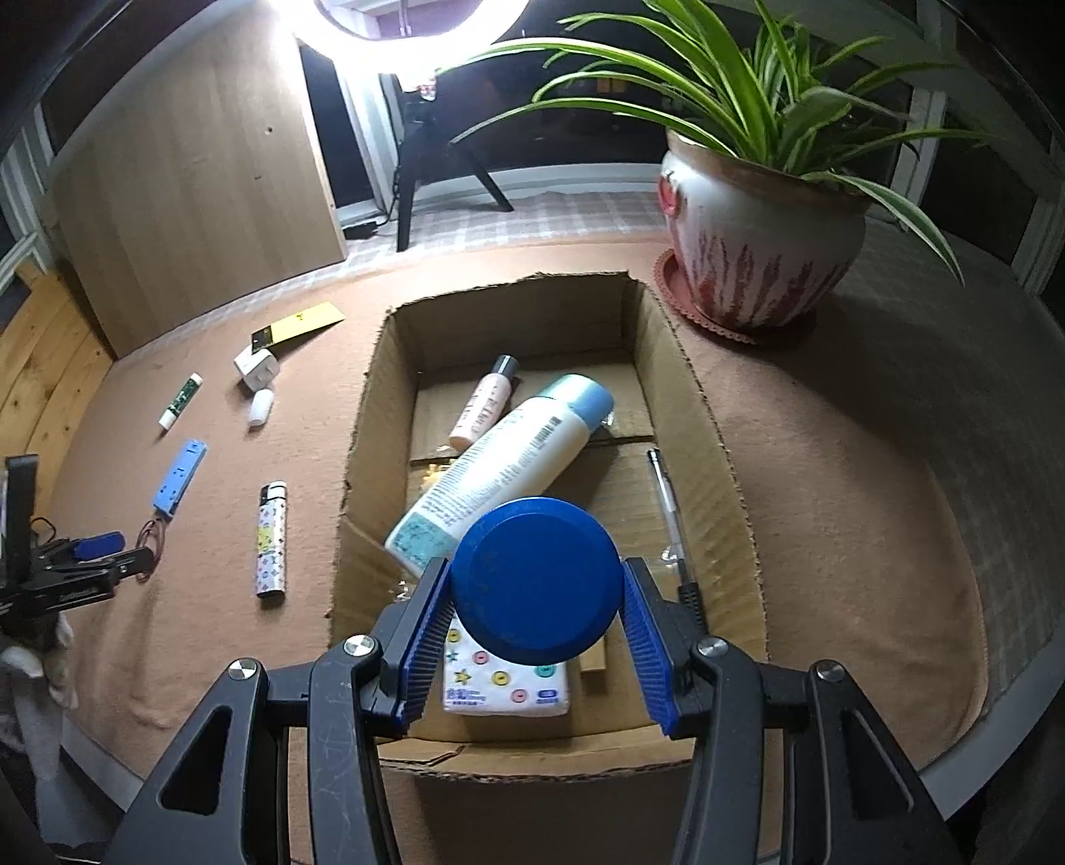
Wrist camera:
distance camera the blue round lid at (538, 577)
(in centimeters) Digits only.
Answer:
11.1
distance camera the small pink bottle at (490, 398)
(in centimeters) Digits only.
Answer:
24.8
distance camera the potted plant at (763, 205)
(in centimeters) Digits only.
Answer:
17.9
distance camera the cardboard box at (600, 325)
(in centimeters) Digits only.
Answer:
27.4
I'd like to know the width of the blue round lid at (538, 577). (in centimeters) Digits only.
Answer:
4.9
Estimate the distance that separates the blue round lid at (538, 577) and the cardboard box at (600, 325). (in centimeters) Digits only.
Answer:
21.1
